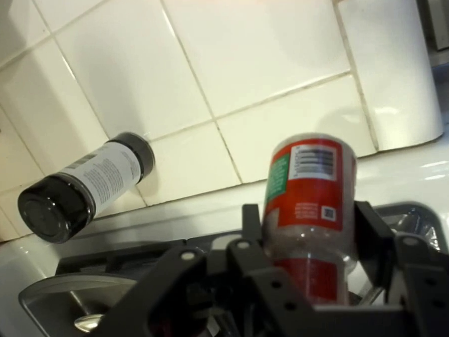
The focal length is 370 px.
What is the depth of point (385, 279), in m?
0.134
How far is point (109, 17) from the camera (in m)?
0.287
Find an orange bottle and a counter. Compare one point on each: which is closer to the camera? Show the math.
Orange bottle: pixel (310, 197), depth ≈ 14.6 cm
Counter: pixel (258, 52), depth ≈ 26.0 cm
Depths: 14.6 < 26.0
Closer: orange bottle
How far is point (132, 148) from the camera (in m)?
0.315
